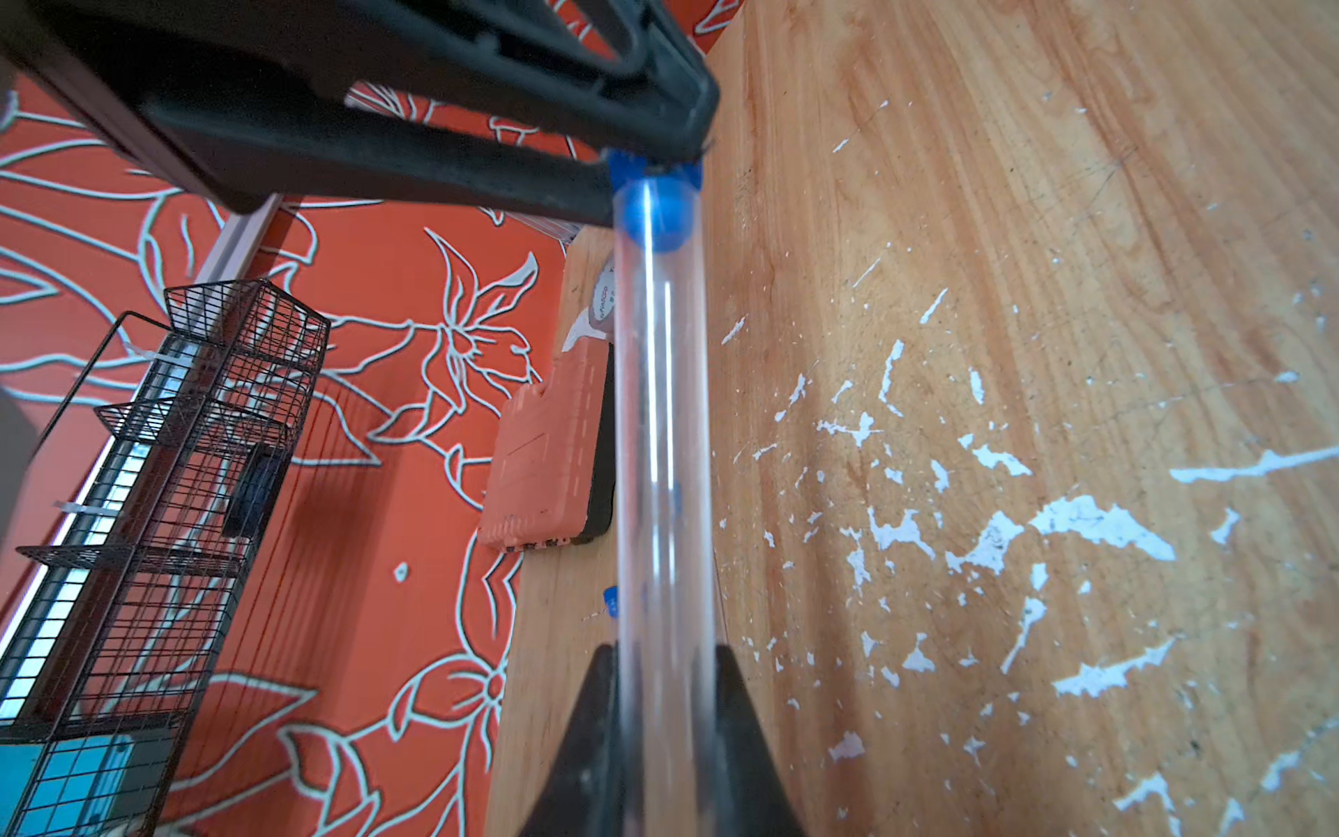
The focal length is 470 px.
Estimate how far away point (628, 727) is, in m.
0.07
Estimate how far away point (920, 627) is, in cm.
20.3
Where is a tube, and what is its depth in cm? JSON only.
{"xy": [676, 393], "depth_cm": 7.4}
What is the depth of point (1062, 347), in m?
0.19
